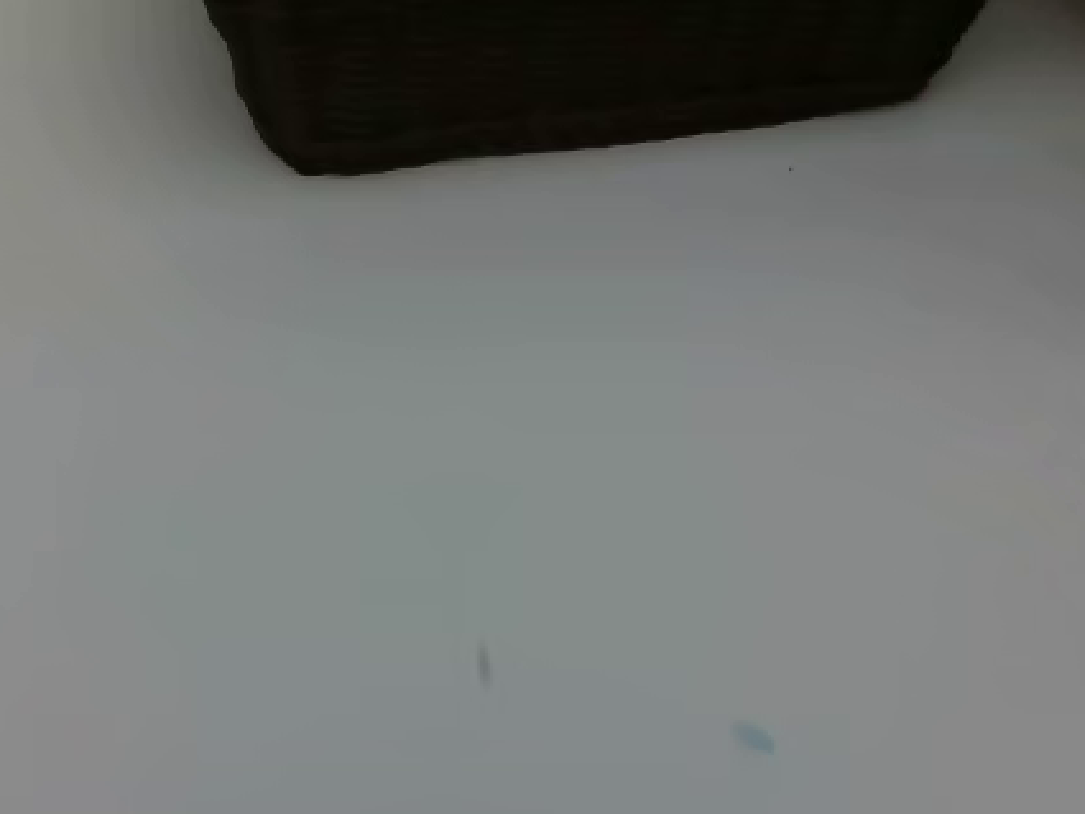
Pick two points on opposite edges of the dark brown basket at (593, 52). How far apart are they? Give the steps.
Real size: about 21.7 cm
Opposite edges: (220, 37), (961, 37)
Size in pixels = 961 - 220 = 741 px
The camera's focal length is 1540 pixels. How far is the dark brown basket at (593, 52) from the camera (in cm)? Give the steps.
Distance = focal length * real size / size in pixels = 1540 * 21.7 / 741 = 45.1 cm
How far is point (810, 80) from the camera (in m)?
0.468
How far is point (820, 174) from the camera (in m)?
0.488
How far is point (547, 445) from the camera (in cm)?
42.7
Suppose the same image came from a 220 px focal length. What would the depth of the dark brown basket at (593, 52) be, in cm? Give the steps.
Distance = focal length * real size / size in pixels = 220 * 21.7 / 741 = 6.4 cm
